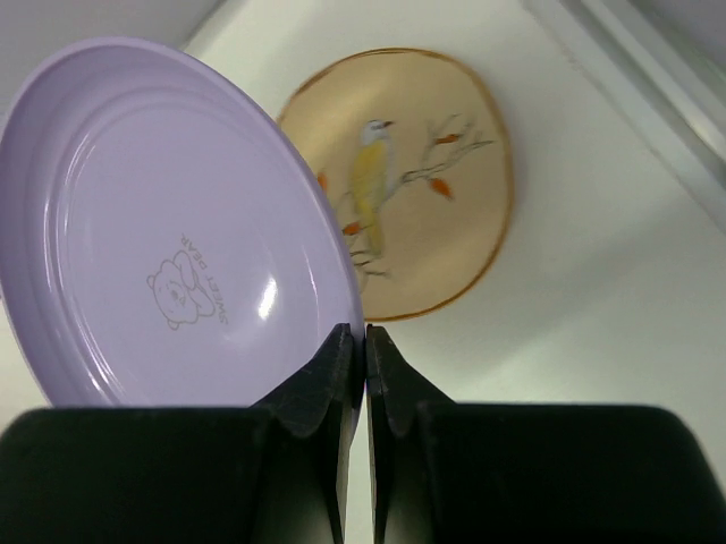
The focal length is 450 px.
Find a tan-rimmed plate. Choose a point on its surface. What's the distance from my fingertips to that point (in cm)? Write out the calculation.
Where the fingertips would meet: pixel (359, 332), depth ≈ 14.9 cm
Tan-rimmed plate: pixel (399, 130), depth ≈ 32.6 cm
Ahead = object depth − fingertip depth = 32.6 − 14.9 = 17.7 cm
Right of the fingertips ≈ 3.0 cm
Down from the fingertips ≈ -12.2 cm
Distance = √(ahead² + right² + down²) = √(17.7² + 3.0² + (-12.2)²) = 21.7 cm
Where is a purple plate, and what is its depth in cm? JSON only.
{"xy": [177, 272], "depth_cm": 18.8}
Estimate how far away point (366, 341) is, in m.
0.12
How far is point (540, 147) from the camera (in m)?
0.31
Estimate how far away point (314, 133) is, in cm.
35.1
